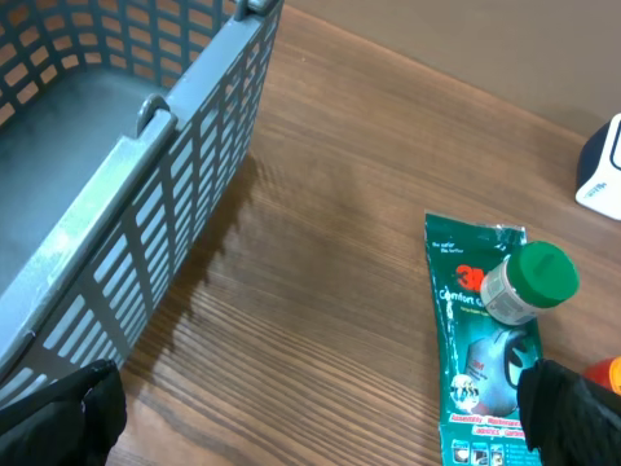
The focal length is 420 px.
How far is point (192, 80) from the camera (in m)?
0.237
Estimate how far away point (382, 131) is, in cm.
59.7
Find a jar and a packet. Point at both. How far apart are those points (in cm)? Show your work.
Jar: at (531, 284), depth ~ 40.9 cm
Packet: at (488, 350), depth ~ 44.8 cm
Offset across the image ~ 8.0 cm
Depth offset = 44.8 - 40.9 = 3.9 cm
Distance = sqrt(offset across the image**2 + depth offset**2) = sqrt(8.0**2 + 3.9**2) = 8.9 cm
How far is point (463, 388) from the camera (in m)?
0.417
